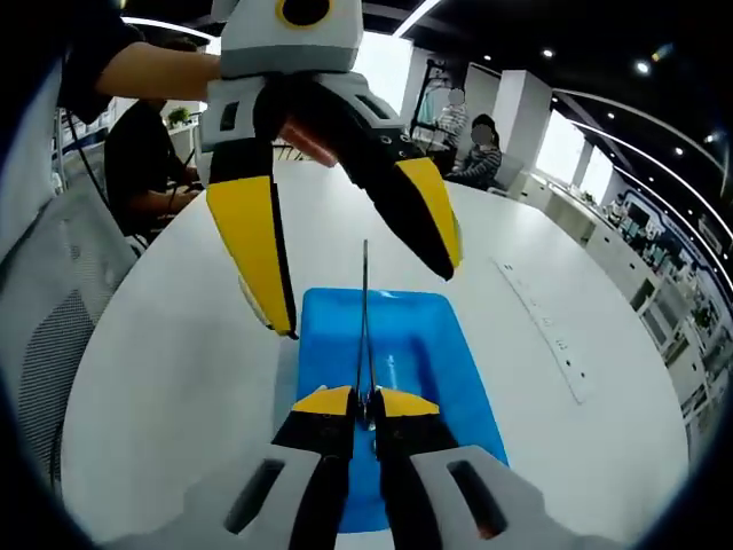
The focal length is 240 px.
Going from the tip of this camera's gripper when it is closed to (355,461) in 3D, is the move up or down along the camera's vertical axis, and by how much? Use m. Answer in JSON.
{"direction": "down", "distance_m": 0.064}

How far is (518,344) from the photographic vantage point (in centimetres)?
24.3

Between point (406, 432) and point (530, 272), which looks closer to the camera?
point (406, 432)

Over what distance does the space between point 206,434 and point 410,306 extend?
0.653ft

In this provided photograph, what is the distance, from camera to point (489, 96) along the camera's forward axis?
122.35 inches

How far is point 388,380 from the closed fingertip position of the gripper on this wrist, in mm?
69

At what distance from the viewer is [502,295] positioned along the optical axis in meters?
0.31

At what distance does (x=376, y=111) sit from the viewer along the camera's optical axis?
0.09m

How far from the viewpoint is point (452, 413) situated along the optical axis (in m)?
0.16

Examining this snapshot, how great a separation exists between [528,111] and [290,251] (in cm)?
448.6

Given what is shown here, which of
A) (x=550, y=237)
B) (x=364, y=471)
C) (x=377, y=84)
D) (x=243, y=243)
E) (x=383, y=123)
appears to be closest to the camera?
(x=243, y=243)

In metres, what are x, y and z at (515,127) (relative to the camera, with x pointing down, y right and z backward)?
(-2.462, 2.399, -2.792)

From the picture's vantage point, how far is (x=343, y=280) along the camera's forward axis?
0.913ft

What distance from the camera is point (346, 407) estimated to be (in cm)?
8.9

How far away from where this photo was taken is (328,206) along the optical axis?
0.42m

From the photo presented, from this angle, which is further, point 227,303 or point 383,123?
point 227,303

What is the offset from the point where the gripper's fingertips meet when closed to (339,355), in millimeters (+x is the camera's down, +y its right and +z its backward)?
(3, -28, -75)

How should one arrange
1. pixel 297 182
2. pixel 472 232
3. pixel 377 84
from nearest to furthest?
pixel 472 232, pixel 297 182, pixel 377 84

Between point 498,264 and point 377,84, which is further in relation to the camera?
point 377,84

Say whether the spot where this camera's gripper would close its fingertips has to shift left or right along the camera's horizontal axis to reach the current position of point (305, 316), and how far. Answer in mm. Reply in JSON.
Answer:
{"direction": "left", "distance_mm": 49}

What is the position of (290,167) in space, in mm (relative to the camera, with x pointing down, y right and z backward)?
(-308, -212, -591)

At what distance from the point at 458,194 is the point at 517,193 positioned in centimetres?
310.6

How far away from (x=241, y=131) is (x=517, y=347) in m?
0.31

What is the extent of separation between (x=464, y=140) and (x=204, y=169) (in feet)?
9.47

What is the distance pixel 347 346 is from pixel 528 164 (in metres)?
4.66

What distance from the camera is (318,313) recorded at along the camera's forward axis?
19.0 cm

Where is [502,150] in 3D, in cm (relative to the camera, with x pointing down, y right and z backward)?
(-214.6, 223.4, -314.9)
